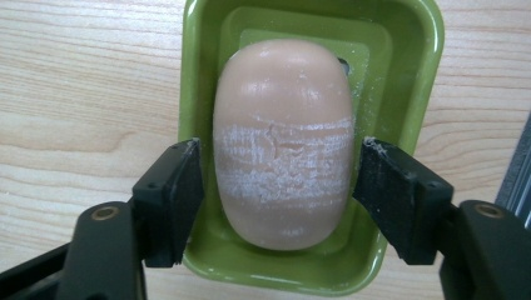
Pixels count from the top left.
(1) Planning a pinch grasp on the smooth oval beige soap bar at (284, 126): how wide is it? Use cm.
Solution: Somewhere near 4.2 cm.
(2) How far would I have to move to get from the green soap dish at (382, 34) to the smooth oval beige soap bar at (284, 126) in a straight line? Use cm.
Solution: roughly 6.9 cm
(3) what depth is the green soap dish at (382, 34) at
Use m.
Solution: Somewhere near 0.112 m.
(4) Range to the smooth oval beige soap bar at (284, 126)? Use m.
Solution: Close to 0.077 m.
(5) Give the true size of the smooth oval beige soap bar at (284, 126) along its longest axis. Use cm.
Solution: About 6.5 cm, I think.
